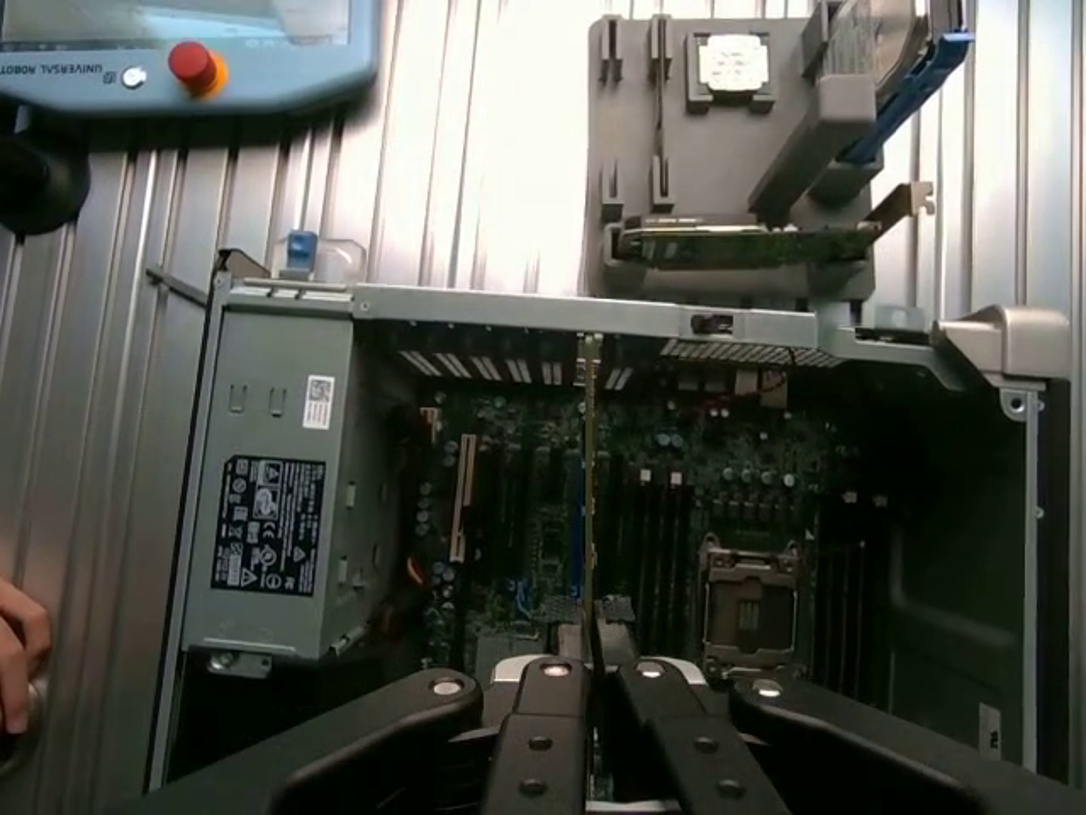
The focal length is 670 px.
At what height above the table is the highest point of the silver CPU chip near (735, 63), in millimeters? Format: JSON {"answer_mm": 22}
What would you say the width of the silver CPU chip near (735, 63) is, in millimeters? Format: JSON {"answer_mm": 50}
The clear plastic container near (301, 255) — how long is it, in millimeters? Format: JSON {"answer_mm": 47}
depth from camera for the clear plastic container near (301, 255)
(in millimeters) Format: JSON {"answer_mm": 334}
